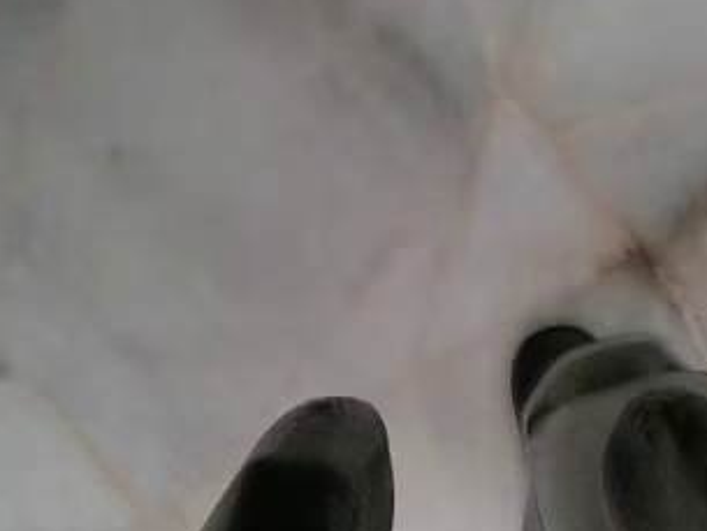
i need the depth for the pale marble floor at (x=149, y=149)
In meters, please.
Approximately 0.661 meters

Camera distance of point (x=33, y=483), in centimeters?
Approximately 66.8 centimeters

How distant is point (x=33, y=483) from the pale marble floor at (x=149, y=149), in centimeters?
Approximately 24.6 centimeters

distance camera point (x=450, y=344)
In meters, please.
Approximately 0.625 meters

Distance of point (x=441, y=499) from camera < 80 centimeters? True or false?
True

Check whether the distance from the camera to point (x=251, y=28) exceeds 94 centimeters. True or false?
False

